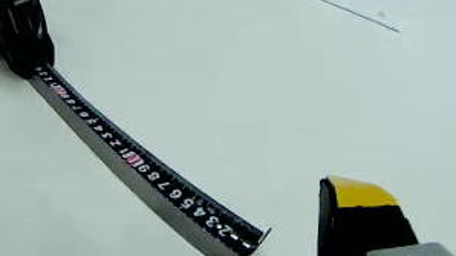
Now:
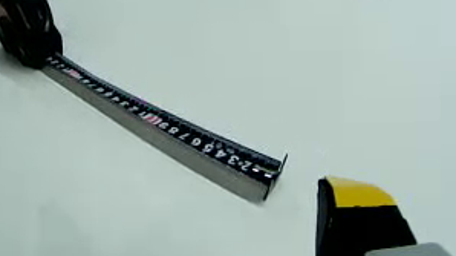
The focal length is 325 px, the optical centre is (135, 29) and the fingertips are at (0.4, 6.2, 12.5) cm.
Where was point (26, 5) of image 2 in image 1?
[17, 11]
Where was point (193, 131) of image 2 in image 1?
[175, 180]
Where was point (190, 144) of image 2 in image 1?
[168, 197]
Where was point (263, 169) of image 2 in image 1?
[243, 238]
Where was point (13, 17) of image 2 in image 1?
[3, 21]
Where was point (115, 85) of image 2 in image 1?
[100, 110]
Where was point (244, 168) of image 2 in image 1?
[222, 233]
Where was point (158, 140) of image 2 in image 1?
[136, 184]
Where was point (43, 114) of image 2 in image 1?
[25, 128]
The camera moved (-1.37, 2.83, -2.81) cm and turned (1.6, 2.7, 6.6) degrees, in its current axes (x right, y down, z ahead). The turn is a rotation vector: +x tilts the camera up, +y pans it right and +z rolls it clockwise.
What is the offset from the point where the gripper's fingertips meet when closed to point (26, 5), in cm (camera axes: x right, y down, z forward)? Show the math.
In image 1: (17, 11)
Lens distortion: small
Without the rotation = (17, 11) rotated by (-1.6, -2.7, -6.6) degrees = (-1, 35)
Parallax in y = 35 - 5 = 30 px
Pixels from centre = 35 - 29 = 6 px
Depth = (focal length * move down - pixels from centre * move ahead) / parallax = (325 * 2.83 - 6 * (-2.81)) / 30 = (919.75 - (-16.86)) / 30 = 936.61 / 30 = 31.2 cm
Right of the camera ~ -10.9 cm
Down from the camera ~ -2.5 cm
From the fingertips = (right, down, depth) - fingertips = (-10.9, -2.5, 31.2) - (0.4, 6.2, 12.5) = (-11.3, -8.7, 18.7) cm
If I closed now, would that point be between the fingertips? no
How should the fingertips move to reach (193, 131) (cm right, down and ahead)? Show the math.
In image 1: (175, 180)
Lens distortion: too large to triangulate
Depth by eye ~ 22.1 cm
Right of the camera ~ 4.1 cm
Down from the camera ~ 7.2 cm
From the fingertips = (right, down, depth) - fingertips = (4.1, 7.2, 22.1) - (0.4, 6.2, 12.5) = (3.7, 1.0, 9.6) cm
If I closed now, would that point be between the fingertips? no
